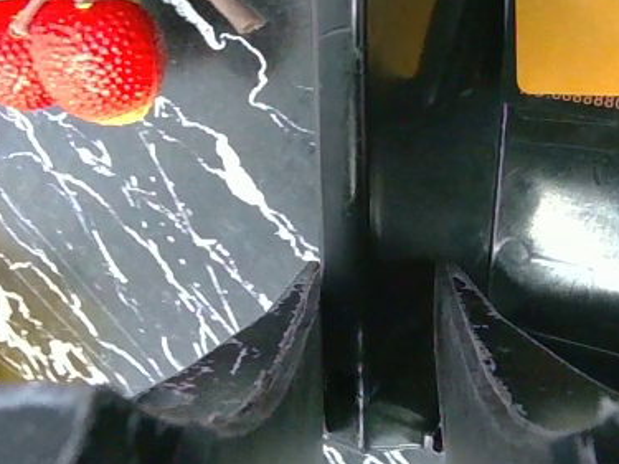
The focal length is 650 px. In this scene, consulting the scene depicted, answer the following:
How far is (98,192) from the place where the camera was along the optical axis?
0.960ft

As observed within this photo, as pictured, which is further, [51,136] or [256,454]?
[51,136]

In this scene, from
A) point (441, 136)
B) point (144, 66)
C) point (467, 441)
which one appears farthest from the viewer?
point (144, 66)

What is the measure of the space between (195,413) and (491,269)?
0.125m

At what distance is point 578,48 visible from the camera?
12.8cm

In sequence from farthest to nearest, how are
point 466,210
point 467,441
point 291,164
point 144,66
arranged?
point 291,164 > point 144,66 > point 466,210 > point 467,441

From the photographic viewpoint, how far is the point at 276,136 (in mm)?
222

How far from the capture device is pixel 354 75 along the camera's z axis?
10.4 cm

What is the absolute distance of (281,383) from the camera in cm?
8.4

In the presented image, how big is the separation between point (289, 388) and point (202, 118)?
6.64 inches

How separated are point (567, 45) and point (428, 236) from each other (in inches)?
1.98

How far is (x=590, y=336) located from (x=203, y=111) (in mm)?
150

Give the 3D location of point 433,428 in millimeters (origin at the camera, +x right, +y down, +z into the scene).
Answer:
(32, 50, 165)

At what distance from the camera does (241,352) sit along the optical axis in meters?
0.097

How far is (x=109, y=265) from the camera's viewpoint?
31.0cm

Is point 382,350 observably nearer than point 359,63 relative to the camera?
No

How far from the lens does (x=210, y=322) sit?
0.932 ft

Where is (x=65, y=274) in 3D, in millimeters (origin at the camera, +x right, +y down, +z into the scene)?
(-119, 21, 335)

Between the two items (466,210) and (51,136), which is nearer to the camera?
(466,210)

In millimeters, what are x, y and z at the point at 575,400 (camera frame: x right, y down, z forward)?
(31, 19, 72)

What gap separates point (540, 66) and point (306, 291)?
0.070 metres

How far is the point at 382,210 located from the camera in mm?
121

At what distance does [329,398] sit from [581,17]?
0.308 ft
